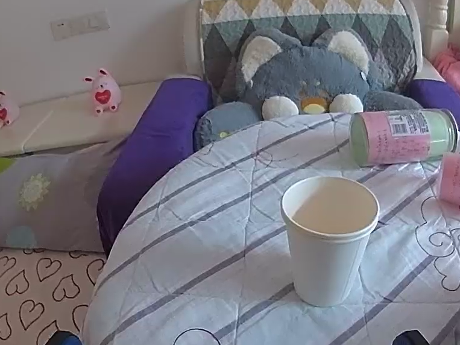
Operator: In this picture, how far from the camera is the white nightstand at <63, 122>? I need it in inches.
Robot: 48.9in
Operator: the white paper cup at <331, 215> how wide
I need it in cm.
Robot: 6.1cm
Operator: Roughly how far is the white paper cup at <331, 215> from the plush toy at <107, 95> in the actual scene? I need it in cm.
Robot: 113.2cm
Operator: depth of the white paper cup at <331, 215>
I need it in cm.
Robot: 30.6cm
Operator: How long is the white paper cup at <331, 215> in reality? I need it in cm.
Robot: 10.3cm
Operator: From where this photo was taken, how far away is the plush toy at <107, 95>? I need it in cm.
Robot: 119.9cm
